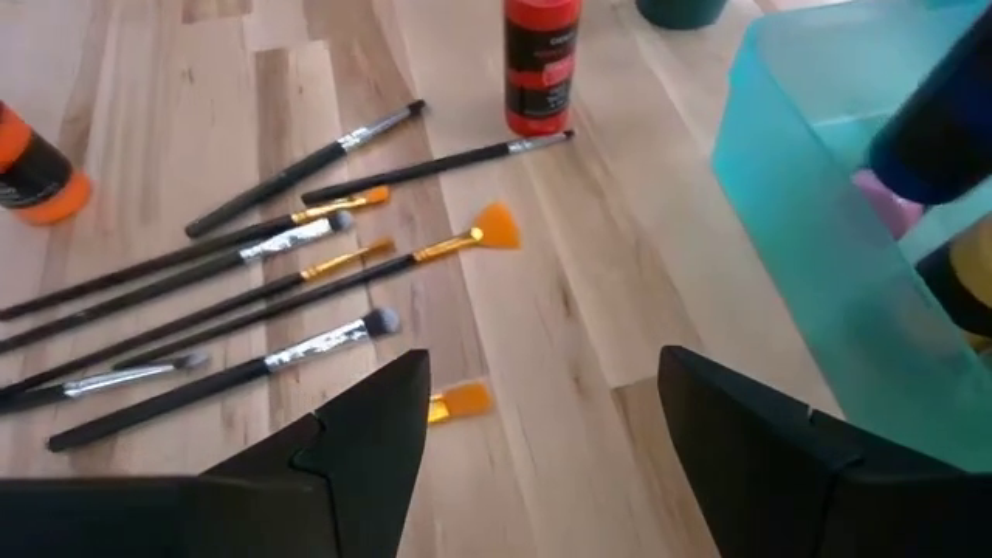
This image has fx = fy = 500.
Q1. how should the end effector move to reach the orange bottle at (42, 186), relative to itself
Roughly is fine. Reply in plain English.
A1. Using the gripper's own axes, the move from the fingertips to the orange bottle at (42, 186) is 22 cm left, 2 cm up and 13 cm forward.

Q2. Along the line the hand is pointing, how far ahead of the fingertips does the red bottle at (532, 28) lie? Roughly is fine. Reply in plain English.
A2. Looking down the gripper's axis, the fingertips are behind the red bottle at (532, 28) by 14 cm.

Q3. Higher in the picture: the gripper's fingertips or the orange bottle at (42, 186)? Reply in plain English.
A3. The orange bottle at (42, 186) is higher in the picture.

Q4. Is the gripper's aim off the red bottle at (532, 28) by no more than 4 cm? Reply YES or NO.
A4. NO.

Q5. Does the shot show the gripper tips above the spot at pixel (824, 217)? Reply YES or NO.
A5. NO.

